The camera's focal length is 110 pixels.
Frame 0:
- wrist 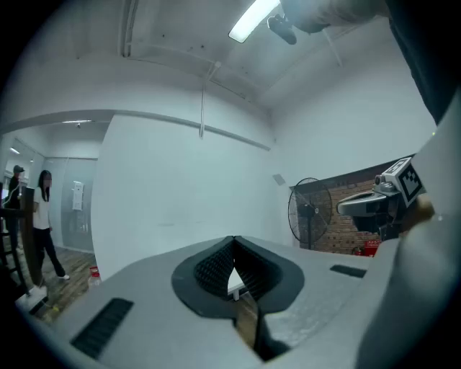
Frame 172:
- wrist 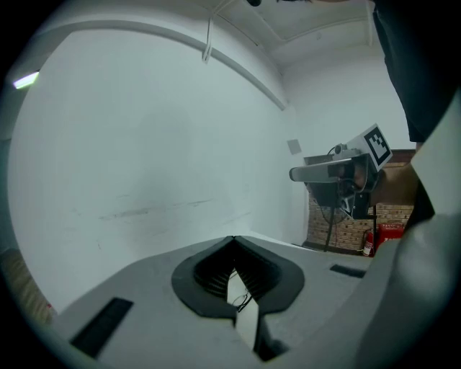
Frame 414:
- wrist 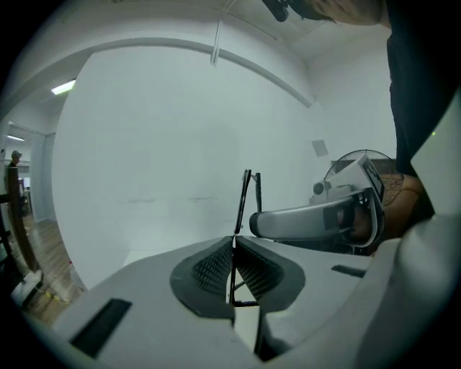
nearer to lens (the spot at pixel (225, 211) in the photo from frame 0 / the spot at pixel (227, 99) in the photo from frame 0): the spot at pixel (225, 211) in the photo from frame 0
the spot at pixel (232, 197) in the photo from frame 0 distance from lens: 127 centimeters
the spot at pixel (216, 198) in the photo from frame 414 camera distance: 62 centimeters
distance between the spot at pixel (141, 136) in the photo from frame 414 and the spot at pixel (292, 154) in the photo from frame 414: 111 centimeters
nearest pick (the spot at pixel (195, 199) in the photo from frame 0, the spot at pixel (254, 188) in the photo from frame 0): the spot at pixel (195, 199) in the photo from frame 0
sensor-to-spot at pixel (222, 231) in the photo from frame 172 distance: 62 centimeters
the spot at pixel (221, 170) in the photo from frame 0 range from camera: 127 centimeters
